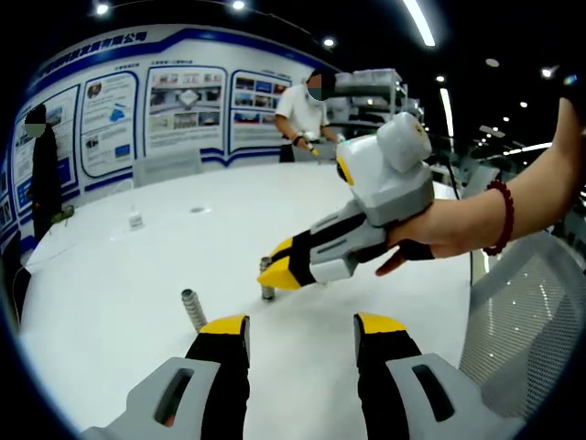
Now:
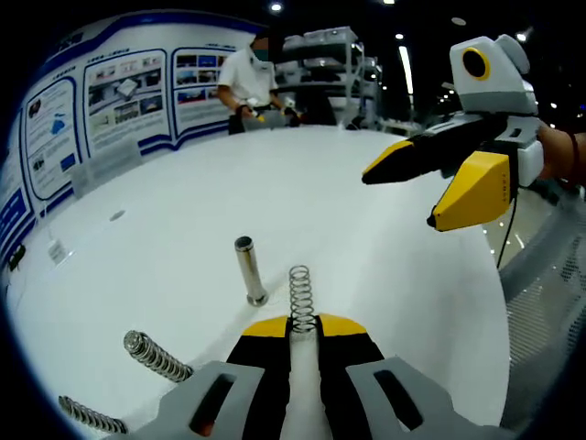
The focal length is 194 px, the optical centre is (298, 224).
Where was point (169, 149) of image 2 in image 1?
[221, 163]
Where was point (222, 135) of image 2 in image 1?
[273, 159]
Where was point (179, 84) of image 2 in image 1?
[237, 105]
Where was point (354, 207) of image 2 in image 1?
hidden
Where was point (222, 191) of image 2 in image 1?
[286, 210]
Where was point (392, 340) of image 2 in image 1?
[381, 298]
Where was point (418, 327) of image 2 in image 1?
[398, 296]
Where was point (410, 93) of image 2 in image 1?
[451, 136]
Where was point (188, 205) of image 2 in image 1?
[261, 215]
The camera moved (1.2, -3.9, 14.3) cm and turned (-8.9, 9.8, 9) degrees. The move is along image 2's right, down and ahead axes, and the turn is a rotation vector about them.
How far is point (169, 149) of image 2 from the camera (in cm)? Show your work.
Same point in image 1: (221, 163)
Lens distortion: too large to triangulate
Depth by eye ≈ 170.6 cm
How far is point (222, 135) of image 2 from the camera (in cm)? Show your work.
Same point in image 1: (273, 159)
Lens distortion: too large to triangulate
Depth by eye ≈ 220.8 cm
